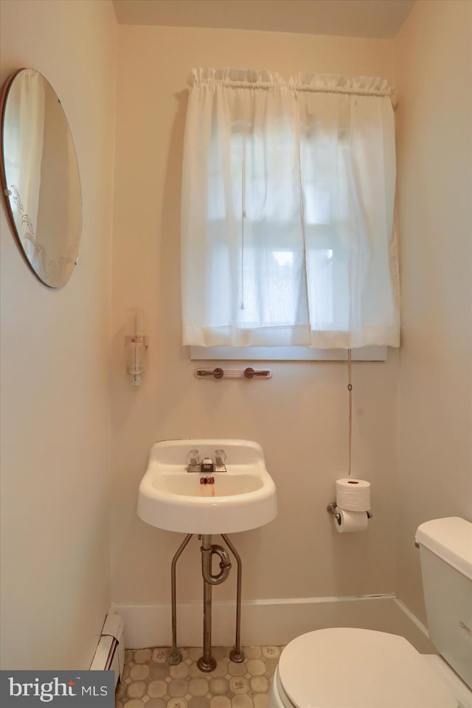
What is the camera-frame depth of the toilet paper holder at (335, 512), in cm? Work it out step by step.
Edges: (326, 507), (371, 518)
Physical span across the line of sight ≈ 19.7 cm
Apparent span = sqrt((371 - 326)^2 + (518 - 507)^2) = 46 px
Focal length ≈ 380 px
Depth = focal length * physical span / apparent span = 380 * 19.7 / 46 = 162.7 cm
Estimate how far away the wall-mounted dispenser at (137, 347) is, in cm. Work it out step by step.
Edges: (136, 308), (136, 387)
Physical span across the line of sight ≈ 32.3 cm
Apparent span = 387 - 308 = 79 px
Depth = focal length * physical span / apparent span = 380 * 32.3 / 79 = 155.4 cm
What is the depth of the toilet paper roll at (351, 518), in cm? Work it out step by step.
Edges: (333, 520), (368, 520)
Physical span across the line of sight ≈ 14.1 cm
Apparent span = 368 - 333 = 35 px
Depth = focal length * physical span / apparent span = 380 * 14.1 / 35 = 153.1 cm
